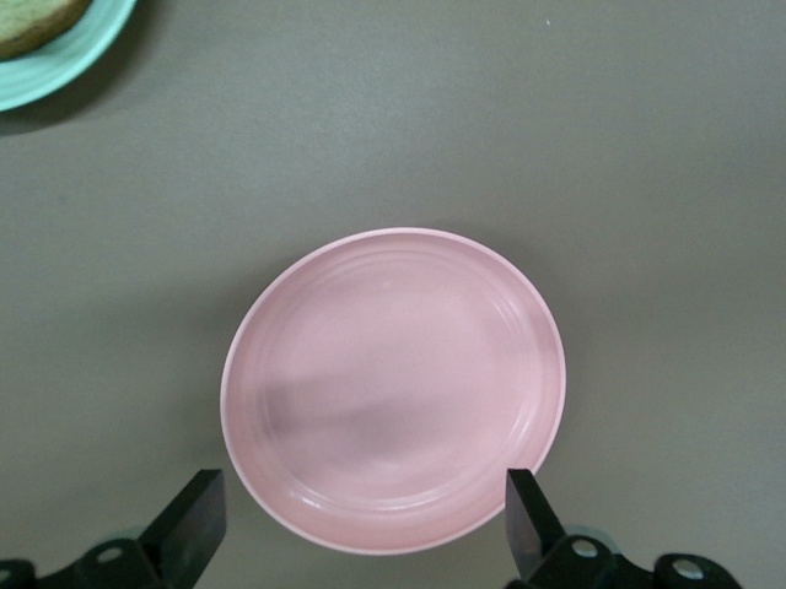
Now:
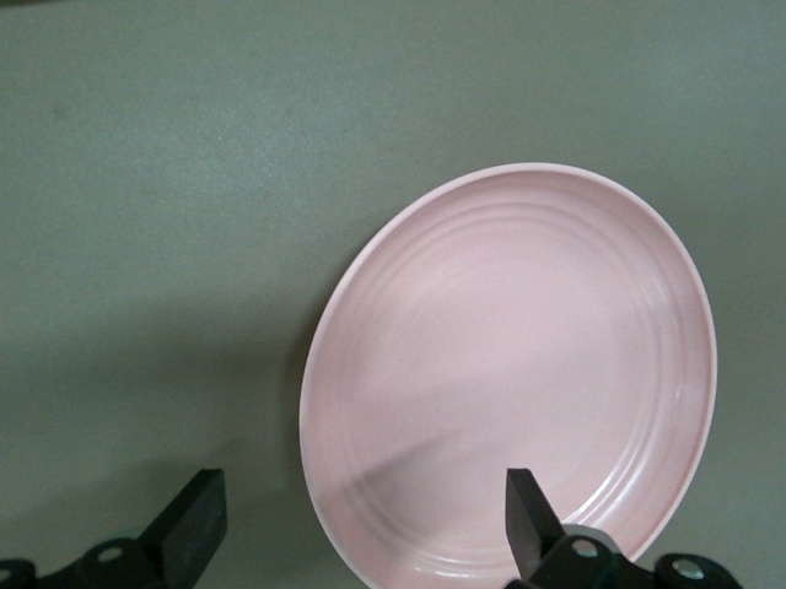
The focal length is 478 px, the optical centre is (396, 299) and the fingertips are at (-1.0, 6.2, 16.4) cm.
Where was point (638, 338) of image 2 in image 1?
[505, 346]
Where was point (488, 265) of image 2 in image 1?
[382, 285]
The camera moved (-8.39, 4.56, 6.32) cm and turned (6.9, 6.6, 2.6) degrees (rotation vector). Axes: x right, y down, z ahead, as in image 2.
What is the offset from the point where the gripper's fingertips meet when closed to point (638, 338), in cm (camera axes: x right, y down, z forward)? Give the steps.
In image 1: (505, 346)
Lens distortion: small
Without the rotation = (505, 346) rotated by (-6.9, -6.6, -2.6) degrees = (453, 400)
Shift in x = 453 - 638 = -185 px
Pixels from centre = 453 - 396 = 57 px
Depth = (focal length * move right - pixels from centre * move ahead) / shift = (478 * (-8.39) - 57 * 6.32) / (-185) = (-4010.42 - 360.24) / (-185) = -4370.66 / (-185) = 23.6 cm
Right of the camera = (x - centre x) * depth / focal length = (638 - 396) * 23.6 / 478 = 11.9 cm
Down from the camera = (y - centre y) * depth / focal length = (338 - 299) * 23.6 / 478 = 1.9 cm
From the fingertips = (right, down, depth) - fingertips = (11.9, 1.9, 23.6) - (-1.0, 6.2, 16.4) = (12.9, -4.3, 7.2) cm
Between the fingers? no
